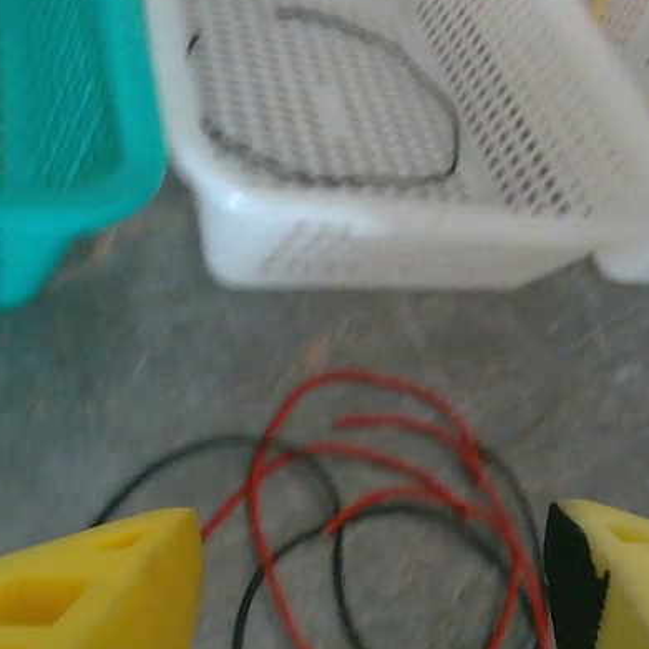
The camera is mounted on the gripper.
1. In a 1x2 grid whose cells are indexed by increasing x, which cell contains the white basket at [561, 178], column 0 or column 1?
column 1
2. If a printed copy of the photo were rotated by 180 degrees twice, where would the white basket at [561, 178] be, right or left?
right
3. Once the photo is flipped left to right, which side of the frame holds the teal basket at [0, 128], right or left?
right
